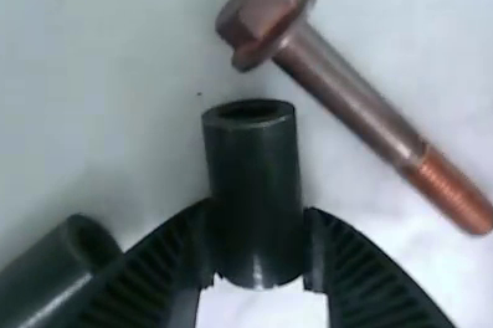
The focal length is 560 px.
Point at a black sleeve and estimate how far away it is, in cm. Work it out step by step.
Pixel: (252, 190)
Opposite edges: (248, 100), (261, 288)
Apparent size = √((261 - 248)² + (288 - 100)²) = 188 px
True size ≈ 3.8 cm
Distance = focal length × true size / apparent size = 560 × 3.8 / 188 = 11.3 cm
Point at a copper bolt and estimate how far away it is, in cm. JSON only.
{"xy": [357, 116], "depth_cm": 11.5}
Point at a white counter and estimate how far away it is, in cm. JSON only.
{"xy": [16, 22], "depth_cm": 10.5}
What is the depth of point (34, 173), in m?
0.113
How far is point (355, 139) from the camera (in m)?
0.122
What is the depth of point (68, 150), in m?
0.113
